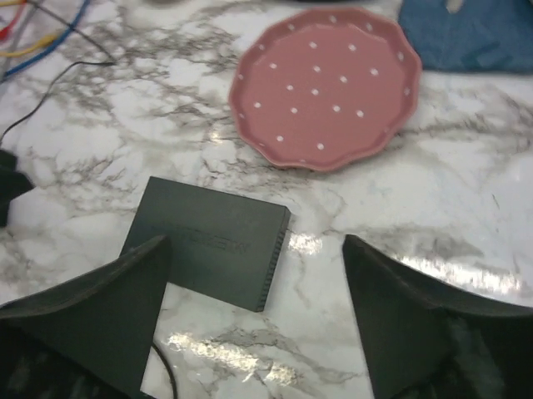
Prompt: Is the target, the pink dotted plate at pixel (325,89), left or right of where the fingers are?
Response: right

Prompt: how far ahead along the gripper direction is the pink dotted plate
Response: approx. 0.233 meters

